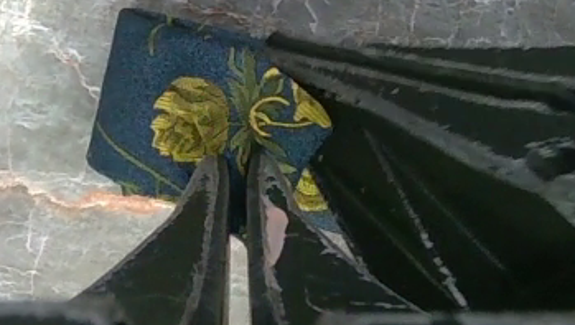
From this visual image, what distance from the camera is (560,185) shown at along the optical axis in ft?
0.352

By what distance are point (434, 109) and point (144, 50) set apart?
0.071 metres

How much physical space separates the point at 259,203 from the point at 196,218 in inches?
0.46

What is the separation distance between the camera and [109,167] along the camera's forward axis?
0.565 ft

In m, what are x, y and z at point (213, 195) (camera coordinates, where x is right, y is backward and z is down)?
(-0.012, -0.118, 0.005)

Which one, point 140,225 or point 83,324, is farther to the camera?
point 140,225

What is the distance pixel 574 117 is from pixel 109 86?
0.339 ft

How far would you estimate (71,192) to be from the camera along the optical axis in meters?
0.191

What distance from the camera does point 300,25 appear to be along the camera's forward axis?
193 mm

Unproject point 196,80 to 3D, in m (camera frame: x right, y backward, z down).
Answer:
(-0.020, -0.158, -0.019)

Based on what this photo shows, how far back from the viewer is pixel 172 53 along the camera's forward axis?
16.1cm

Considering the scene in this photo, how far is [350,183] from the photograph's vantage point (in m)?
0.157

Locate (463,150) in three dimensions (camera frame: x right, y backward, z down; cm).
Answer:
(2.9, -12.2, -0.2)

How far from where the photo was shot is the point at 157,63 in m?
0.162

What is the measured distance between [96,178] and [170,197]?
0.033m

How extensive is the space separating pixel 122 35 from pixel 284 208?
0.256ft

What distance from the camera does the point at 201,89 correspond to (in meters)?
0.156

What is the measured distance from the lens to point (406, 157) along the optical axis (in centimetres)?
13.8
